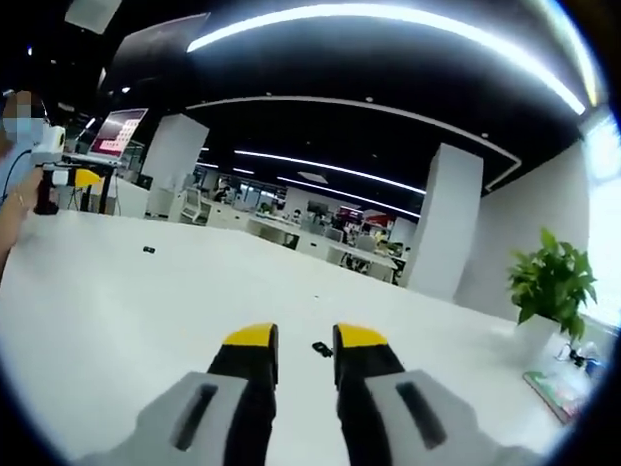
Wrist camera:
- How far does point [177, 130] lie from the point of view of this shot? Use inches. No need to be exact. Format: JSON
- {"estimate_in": 139}
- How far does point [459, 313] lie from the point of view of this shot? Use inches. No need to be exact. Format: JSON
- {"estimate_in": 27}
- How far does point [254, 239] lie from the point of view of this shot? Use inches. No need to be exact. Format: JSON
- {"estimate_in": 42}
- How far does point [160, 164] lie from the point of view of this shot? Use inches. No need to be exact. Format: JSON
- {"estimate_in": 135}
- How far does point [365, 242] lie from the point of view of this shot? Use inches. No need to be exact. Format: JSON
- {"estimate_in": 156}
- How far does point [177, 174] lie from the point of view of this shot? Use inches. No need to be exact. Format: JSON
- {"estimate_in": 147}
